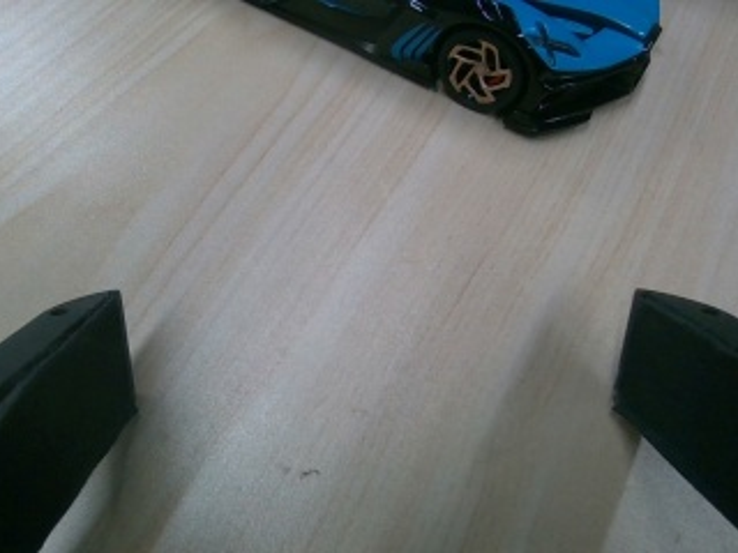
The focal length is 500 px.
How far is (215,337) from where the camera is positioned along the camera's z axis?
0.10m

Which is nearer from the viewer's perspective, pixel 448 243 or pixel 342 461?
pixel 342 461

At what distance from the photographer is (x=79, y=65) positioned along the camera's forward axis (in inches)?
5.20

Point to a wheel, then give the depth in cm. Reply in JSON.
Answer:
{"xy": [480, 51], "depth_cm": 12.3}

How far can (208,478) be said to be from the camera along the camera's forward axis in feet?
0.29

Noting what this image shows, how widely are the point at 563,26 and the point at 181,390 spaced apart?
4.72 inches

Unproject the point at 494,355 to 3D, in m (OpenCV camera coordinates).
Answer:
(0.025, 0.016, 0.105)

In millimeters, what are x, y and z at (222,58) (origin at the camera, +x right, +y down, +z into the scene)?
(-41, -61, 137)

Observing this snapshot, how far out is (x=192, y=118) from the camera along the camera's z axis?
0.13 metres

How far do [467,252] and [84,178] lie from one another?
9.3 cm

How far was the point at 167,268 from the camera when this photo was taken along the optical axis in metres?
0.11

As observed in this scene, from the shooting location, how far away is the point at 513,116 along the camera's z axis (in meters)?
0.13

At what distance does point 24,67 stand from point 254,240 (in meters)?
0.09

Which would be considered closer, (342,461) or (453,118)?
(342,461)

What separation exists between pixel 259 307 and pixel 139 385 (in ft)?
0.09

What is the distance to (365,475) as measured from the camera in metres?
0.09

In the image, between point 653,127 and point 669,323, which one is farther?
point 653,127

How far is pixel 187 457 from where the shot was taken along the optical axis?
0.297ft
